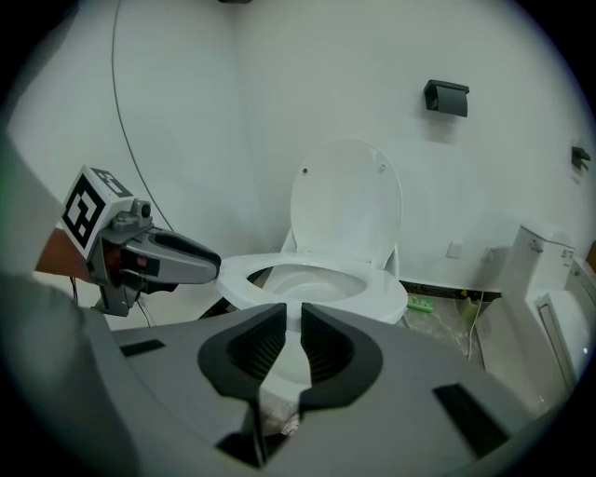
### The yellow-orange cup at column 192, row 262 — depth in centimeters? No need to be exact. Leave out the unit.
Can't see any yellow-orange cup.

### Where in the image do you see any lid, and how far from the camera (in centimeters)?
column 345, row 199, 43 cm

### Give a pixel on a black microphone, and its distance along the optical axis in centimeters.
No black microphone in this image.

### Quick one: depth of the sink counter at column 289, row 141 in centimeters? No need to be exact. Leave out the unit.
Not in frame.

